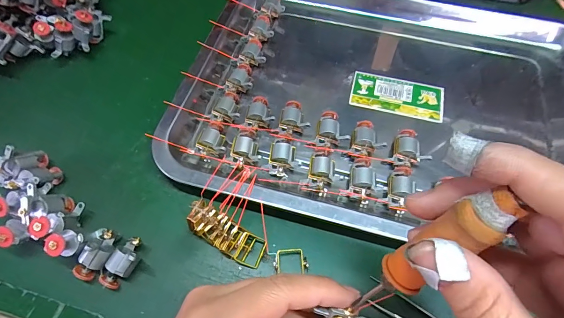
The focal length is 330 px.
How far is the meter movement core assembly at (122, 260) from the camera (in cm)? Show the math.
Edge pixels: (139, 237), (104, 287)
True size ≈ 4.0 cm
Size in pixels = √((139 - 104)² + (287 - 237)²) = 61 px
Distance from the camera = focal length · true size / size in pixels = 330 · 4.0 / 61 = 21.6 cm
